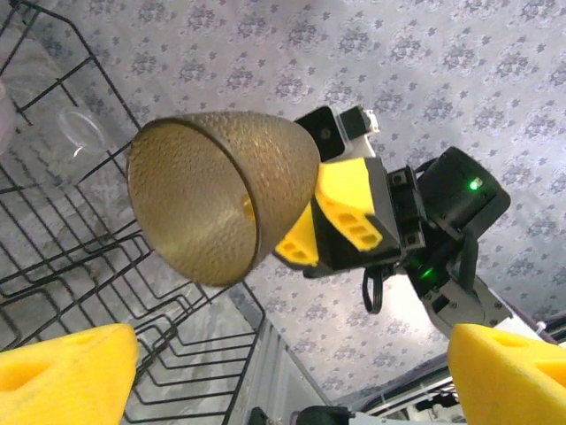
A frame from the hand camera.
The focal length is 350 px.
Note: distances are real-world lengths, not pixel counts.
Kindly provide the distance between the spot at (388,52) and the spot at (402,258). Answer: about 46.3 cm
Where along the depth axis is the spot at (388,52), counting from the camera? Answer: about 57.5 cm
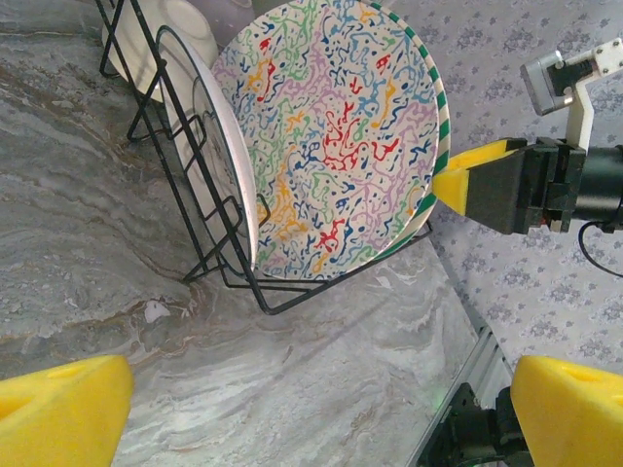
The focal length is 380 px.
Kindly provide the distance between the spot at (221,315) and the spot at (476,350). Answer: about 55.9 cm
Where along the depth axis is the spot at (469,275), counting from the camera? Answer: about 82.4 cm
